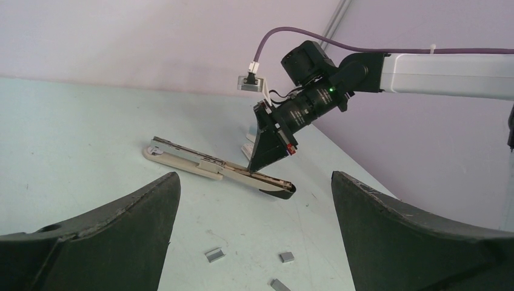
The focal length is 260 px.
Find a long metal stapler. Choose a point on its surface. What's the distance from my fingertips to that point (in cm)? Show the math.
Where the fingertips would meet: at (255, 177), depth ~ 14.9 cm
Long metal stapler: at (165, 151), depth ~ 47.5 cm
Forward = object depth - fingertip depth = 47.5 - 14.9 = 32.6 cm
Right of the fingertips ~ -16.9 cm
Down from the fingertips ~ -0.8 cm
Total distance = sqrt(forward**2 + right**2 + down**2) = sqrt(32.6**2 + (-16.9)**2 + (-0.8)**2) = 36.7 cm
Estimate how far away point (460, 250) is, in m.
0.06
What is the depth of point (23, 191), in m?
0.33
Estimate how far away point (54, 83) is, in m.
0.53
